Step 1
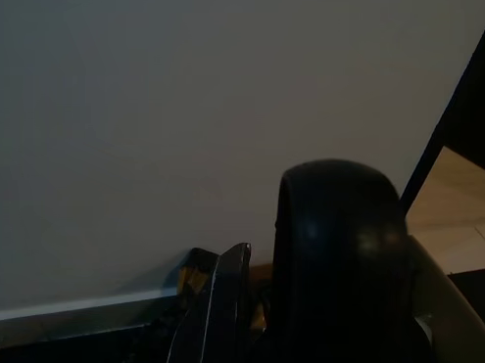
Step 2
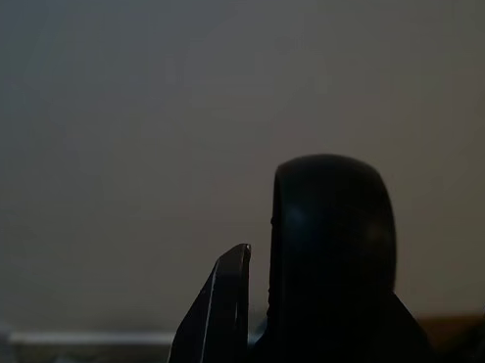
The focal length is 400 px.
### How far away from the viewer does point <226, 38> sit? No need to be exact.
38 centimetres

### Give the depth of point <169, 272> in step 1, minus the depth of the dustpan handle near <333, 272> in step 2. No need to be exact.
55 centimetres

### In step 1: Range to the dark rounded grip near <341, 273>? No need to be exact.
7 centimetres

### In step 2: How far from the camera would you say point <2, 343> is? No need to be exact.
66 centimetres

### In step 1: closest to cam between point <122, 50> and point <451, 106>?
point <122, 50>

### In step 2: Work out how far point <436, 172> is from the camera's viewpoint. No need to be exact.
48 centimetres

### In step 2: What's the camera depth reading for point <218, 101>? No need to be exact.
42 centimetres

